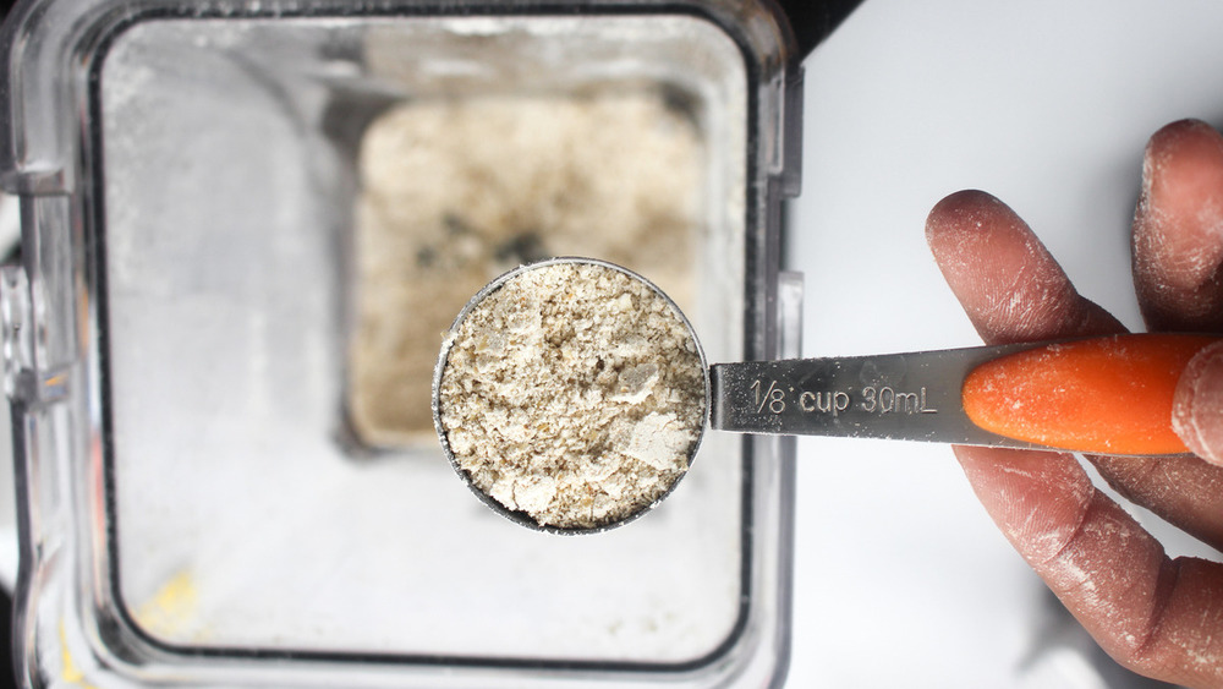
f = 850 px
Question: How wide does the hand have to open to take the orange scoop handle located at (x=1086, y=394)? Tell me briefly.
Answer: 0.7 in, roughly.

Question: How far is the orange scoop handle located at (x=1086, y=394) from where the picture was taken? Tell me briefly.
Answer: 5.6 in from the camera.

Question: Estimate the distance from the camera to the metal measuring scoop located at (x=928, y=393). Tell me briefly.
Answer: Approximately 5.8 in.

